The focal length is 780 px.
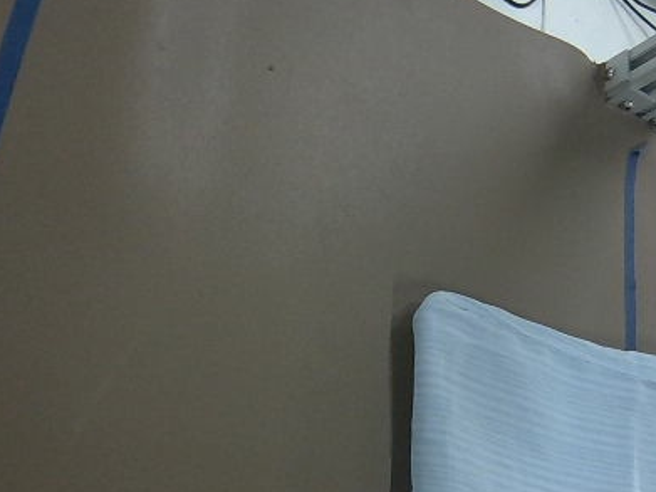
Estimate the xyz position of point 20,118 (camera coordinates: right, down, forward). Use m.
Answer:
(-0.134, -0.055, 0.352)

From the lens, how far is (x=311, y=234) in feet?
1.337

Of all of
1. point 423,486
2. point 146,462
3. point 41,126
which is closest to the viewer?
point 146,462

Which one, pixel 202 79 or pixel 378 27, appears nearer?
pixel 202 79

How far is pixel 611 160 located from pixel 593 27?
0.252 m

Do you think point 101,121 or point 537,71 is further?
point 537,71

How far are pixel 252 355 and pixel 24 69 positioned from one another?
6.45 inches

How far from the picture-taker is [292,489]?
0.360 metres

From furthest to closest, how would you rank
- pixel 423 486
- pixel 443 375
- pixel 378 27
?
1. pixel 378 27
2. pixel 443 375
3. pixel 423 486

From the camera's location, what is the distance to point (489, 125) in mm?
496

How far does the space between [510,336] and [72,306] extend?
0.246m

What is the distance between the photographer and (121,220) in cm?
36.0

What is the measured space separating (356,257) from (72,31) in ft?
0.576

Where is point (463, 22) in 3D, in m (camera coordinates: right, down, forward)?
(0.089, -0.145, 0.512)

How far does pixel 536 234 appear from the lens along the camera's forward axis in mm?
488

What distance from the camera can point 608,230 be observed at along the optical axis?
1.719 ft

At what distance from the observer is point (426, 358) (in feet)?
1.374

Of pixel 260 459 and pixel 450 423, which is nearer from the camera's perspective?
pixel 260 459

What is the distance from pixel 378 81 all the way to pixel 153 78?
13.5cm

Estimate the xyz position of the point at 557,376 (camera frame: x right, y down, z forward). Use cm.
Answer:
(13.8, 7.9, 46.1)

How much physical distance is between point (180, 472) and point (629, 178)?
15.01 inches

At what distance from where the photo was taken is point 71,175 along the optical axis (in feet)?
1.164

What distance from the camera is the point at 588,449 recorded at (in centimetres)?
45.6
